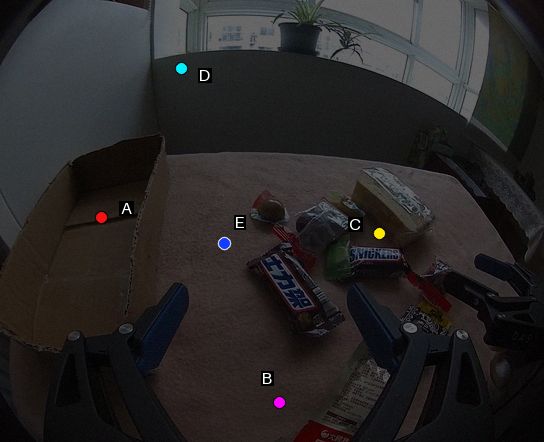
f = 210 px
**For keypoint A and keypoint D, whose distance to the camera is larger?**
Keypoint D, I'd say.

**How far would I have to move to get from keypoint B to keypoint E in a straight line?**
About 0.144 m, straight-line.

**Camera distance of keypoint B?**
Roughly 0.101 m.

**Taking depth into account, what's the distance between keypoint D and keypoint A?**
Close to 0.595 m.

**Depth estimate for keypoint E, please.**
Depth: 0.194 m.

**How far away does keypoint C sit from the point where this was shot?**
It's 0.220 m away.

